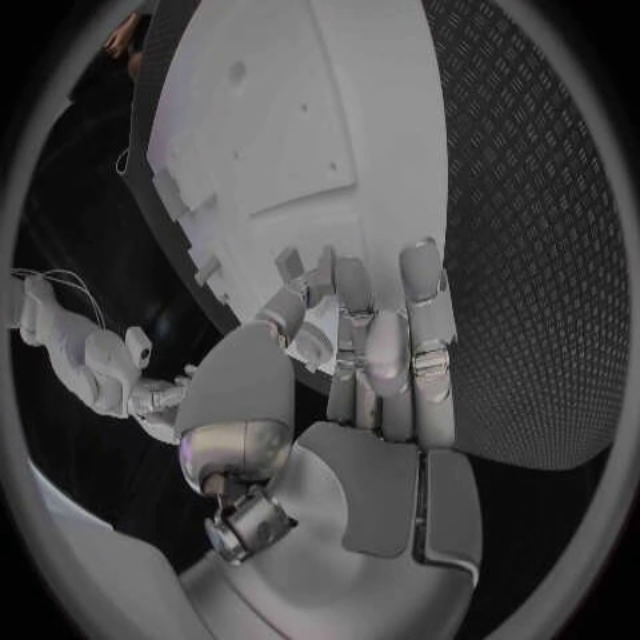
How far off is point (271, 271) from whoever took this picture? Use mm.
193 millimetres

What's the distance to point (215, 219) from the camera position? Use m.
0.187 metres

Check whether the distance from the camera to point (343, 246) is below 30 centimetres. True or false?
true

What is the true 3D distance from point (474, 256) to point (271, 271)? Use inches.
7.3 inches

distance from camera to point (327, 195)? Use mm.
116 millimetres

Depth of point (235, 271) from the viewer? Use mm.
227 millimetres

